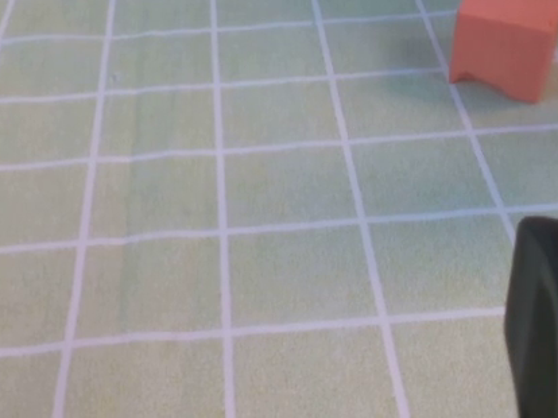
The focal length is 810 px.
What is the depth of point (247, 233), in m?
0.278
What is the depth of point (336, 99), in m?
0.328
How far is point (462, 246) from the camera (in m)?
0.270
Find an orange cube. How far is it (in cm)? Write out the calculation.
Location: (510, 31)
Edges: (456, 20), (555, 45)
Size in pixels = √((555 − 456)² + (45 − 20)²) = 102 px
Real size ≈ 3.7 cm
Depth = focal length × real size ÷ size in pixels = 810 × 3.7 ÷ 102 = 29.4 cm
